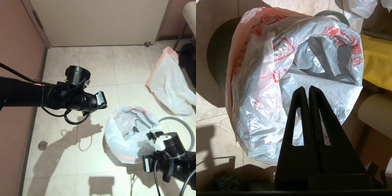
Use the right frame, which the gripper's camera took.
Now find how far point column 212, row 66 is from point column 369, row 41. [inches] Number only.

21.5

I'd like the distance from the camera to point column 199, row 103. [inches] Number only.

18.1

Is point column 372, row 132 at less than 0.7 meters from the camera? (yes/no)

no

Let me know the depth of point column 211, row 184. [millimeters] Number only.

617

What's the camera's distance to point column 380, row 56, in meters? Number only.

0.619

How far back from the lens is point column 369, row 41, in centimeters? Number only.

65.5

